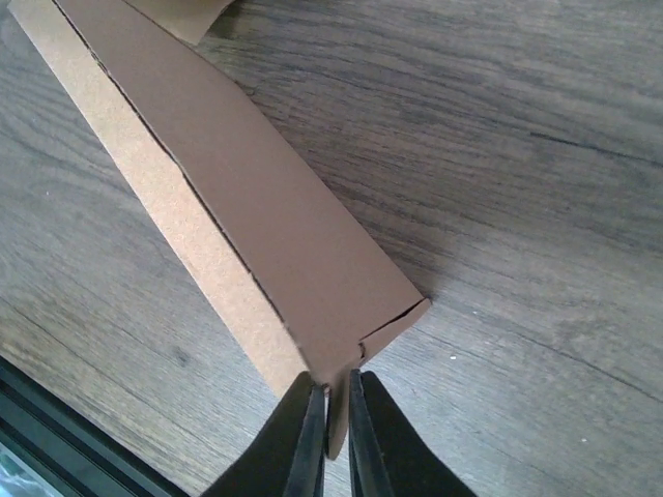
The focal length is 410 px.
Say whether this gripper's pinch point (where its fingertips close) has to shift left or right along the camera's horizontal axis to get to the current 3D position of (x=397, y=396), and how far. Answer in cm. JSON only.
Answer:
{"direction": "right", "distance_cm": 3.8}

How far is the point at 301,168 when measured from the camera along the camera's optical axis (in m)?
0.242

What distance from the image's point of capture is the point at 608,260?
201 mm

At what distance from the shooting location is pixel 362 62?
24.9 centimetres

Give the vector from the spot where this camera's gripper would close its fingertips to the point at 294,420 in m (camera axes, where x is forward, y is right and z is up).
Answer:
(-0.027, -0.007, 0.005)

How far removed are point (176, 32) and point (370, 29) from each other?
5.03 inches

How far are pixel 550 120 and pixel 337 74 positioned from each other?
5.02 inches

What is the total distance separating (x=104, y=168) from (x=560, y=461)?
14.36 inches

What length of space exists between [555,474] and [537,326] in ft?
0.249

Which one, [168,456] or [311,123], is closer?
[311,123]

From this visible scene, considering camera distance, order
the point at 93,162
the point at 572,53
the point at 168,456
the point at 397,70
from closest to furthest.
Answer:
the point at 572,53 → the point at 397,70 → the point at 168,456 → the point at 93,162

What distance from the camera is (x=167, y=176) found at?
0.122 meters

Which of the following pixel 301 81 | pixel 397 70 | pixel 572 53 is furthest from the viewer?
pixel 301 81

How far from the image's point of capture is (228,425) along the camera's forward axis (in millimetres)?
274

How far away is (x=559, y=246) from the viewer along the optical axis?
0.209 m

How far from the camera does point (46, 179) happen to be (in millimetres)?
344

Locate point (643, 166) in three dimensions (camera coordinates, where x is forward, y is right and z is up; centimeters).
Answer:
(19.7, 15.5, 4.1)

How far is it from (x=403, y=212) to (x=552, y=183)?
8.0cm

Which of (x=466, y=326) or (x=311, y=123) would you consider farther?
(x=311, y=123)

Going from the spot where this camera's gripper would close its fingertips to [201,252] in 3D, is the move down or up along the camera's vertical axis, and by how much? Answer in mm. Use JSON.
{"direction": "up", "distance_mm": 33}

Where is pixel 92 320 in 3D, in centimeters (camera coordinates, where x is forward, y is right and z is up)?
(32.0, -18.9, -5.8)

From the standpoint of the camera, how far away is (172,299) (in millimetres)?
293

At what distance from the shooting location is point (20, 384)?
34.6cm

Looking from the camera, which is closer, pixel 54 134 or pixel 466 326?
pixel 466 326

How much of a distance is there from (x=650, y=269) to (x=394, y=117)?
0.155m

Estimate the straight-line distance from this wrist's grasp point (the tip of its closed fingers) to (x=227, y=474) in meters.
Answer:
0.044

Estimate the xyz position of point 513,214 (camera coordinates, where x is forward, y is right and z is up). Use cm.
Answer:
(21.7, 9.9, 1.8)
